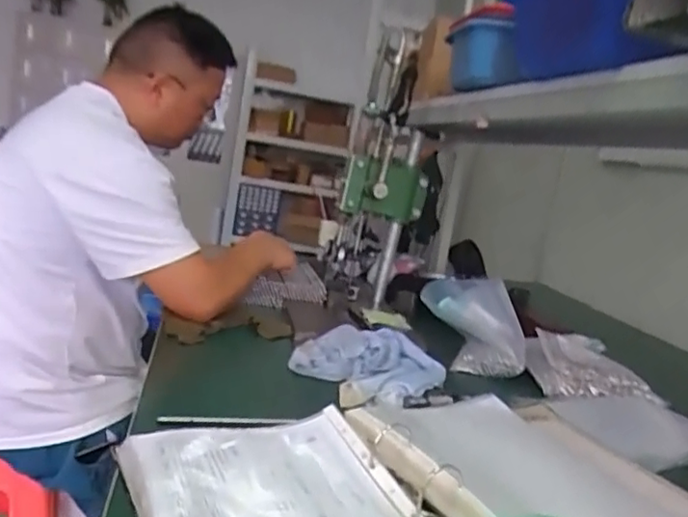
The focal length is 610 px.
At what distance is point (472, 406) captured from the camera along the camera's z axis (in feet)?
2.639

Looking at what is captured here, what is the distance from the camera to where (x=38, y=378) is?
95.6 centimetres

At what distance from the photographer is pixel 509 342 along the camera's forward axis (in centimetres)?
102.4

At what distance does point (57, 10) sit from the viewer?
1.928 m

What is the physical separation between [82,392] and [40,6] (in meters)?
1.405

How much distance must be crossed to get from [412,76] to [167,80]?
508mm

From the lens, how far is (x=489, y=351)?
1.024 meters

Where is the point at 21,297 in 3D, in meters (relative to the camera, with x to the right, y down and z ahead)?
(-0.486, 0.059, 0.915)

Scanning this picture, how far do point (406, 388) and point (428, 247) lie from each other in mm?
973

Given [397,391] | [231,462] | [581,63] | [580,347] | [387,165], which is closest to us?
[231,462]

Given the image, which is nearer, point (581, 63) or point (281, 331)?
point (581, 63)

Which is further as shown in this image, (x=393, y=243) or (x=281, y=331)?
(x=393, y=243)

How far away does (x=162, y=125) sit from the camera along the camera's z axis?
41.10 inches

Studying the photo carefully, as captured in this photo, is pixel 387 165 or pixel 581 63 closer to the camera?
pixel 581 63

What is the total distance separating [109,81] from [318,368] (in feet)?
1.832

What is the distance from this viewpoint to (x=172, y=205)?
3.142ft

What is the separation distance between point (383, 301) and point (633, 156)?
1.334 meters

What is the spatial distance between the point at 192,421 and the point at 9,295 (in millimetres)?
424

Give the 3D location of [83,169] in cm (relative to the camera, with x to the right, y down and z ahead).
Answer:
(-38.0, -13.0, 88.5)

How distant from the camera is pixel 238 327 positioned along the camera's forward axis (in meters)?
1.045

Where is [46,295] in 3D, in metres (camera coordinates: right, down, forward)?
(-0.455, 0.057, 0.929)

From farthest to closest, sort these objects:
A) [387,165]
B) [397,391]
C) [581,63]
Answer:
[387,165] → [397,391] → [581,63]

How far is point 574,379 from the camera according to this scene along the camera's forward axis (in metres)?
0.965
